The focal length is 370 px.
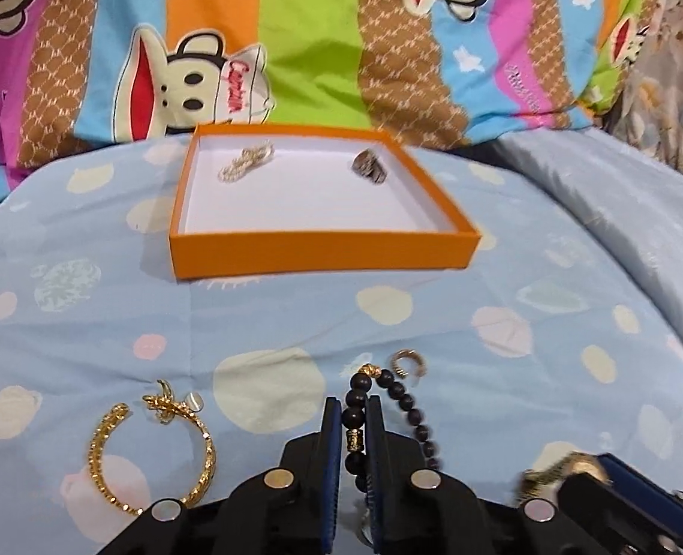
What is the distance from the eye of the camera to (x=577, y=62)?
24.38 inches

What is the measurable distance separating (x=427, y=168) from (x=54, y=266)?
375 mm

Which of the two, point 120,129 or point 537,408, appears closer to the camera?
point 537,408

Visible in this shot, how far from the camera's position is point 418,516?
2.53 inches

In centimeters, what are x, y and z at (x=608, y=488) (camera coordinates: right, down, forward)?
(9.2, 7.0, 8.5)

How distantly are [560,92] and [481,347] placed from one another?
2.329ft

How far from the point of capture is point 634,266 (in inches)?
12.47

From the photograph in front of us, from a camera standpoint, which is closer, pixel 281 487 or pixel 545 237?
pixel 281 487

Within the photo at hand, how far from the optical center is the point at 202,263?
0.680 feet

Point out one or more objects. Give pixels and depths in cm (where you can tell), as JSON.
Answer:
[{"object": "orange tray", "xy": [322, 252], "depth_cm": 22.6}, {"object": "bead bracelet", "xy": [352, 420]}]

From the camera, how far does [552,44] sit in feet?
1.971

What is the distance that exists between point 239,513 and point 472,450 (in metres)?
0.133

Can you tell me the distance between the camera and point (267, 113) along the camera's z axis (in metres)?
0.455

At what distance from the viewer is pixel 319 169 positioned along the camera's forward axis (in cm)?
35.3

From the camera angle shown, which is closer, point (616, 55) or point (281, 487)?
point (281, 487)

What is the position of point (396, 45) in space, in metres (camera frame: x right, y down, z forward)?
(0.079, -0.353, 0.475)

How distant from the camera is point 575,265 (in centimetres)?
30.8

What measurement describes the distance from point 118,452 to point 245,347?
85mm
